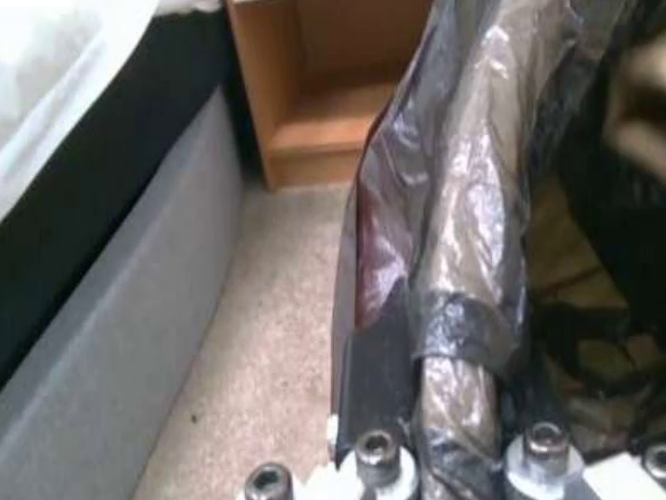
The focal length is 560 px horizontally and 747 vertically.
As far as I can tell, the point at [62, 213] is 58.9cm from the camera.
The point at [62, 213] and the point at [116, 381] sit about 14.9cm from each other.
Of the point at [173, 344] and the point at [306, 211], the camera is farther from the point at [306, 211].
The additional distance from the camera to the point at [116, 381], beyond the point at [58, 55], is 10.2cm.
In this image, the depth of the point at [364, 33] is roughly 130.5cm.
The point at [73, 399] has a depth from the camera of 57.4cm.
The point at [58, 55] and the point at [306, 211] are 56.7cm apart.
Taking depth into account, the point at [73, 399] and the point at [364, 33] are 94.0cm apart.
